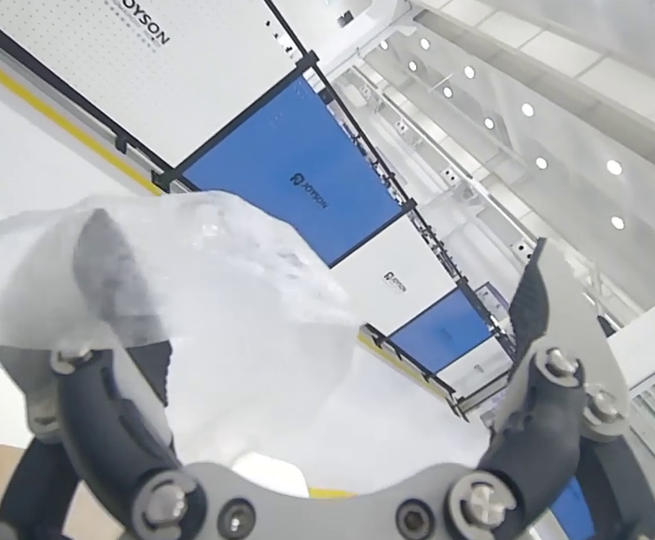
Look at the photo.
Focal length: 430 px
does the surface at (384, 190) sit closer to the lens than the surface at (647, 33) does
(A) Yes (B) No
(A)
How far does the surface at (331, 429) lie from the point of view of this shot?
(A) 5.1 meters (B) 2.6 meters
(B)
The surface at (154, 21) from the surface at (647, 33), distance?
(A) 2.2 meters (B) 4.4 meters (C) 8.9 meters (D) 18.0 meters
(C)
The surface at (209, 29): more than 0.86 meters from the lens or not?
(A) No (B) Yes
(B)
